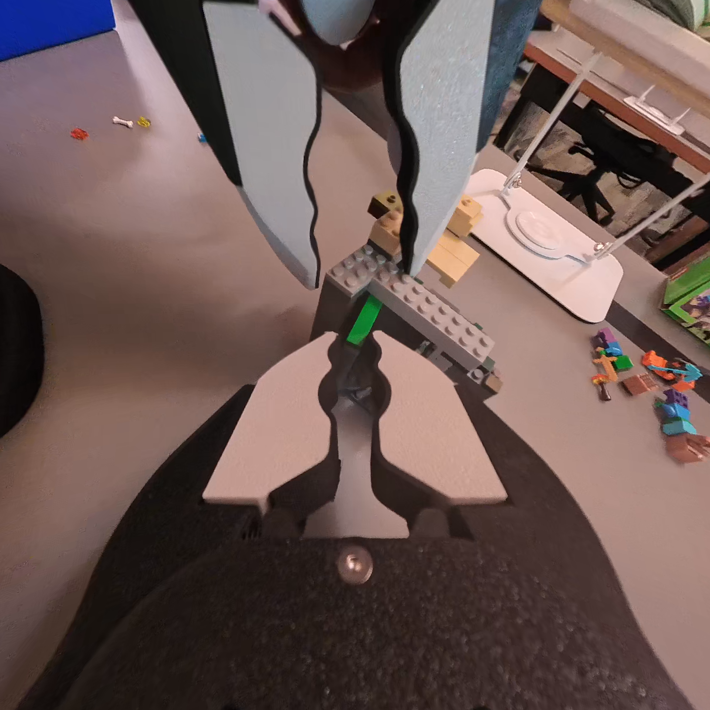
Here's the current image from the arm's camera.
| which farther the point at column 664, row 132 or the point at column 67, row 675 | point at column 664, row 132 |
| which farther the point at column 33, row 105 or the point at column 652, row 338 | point at column 652, row 338 |
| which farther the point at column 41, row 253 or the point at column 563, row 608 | point at column 41, row 253 |
